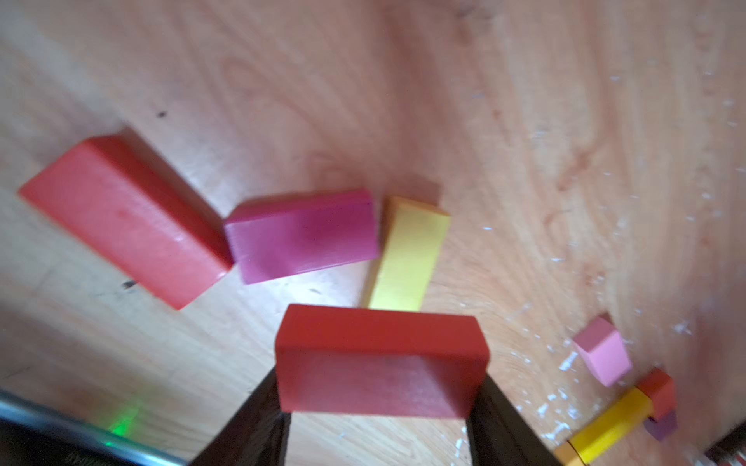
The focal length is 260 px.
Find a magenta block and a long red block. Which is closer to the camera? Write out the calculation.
Magenta block: at (301, 235), depth ~ 11.1 cm
Long red block: at (361, 361), depth ~ 7.3 cm
Comparison: 7.3 < 11.1
Answer: long red block
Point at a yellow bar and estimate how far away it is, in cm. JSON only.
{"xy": [415, 224], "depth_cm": 12.3}
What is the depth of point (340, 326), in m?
0.077
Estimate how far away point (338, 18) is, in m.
0.099
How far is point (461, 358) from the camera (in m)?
0.075
